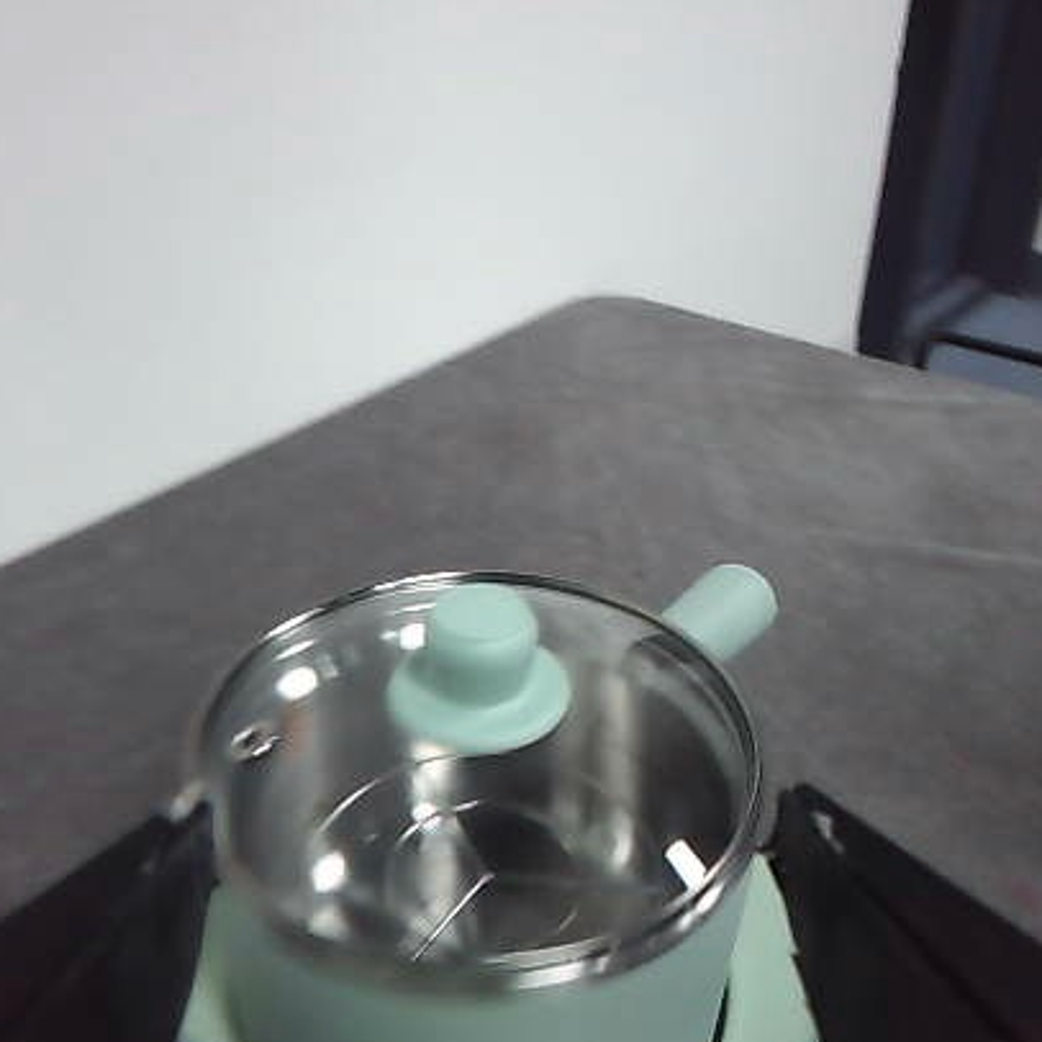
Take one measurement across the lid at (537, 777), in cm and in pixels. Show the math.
Physical size: about 14.9 cm
Opposite edges: (207, 787), (759, 771)
Size in pixels = sqrt((759 - 207)^2 + (787 - 771)^2) = 552 px
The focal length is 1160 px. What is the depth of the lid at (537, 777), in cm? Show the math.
Distance from the camera = focal length * physical size / size in pixels = 1160 * 14.9 / 552 = 31.3 cm
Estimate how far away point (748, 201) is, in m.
1.222
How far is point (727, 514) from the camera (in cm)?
71.4
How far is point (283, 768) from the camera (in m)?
0.348
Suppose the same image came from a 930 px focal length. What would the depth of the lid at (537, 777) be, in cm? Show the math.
Distance from the camera = focal length * physical size / size in pixels = 930 * 14.9 / 552 = 25.1 cm
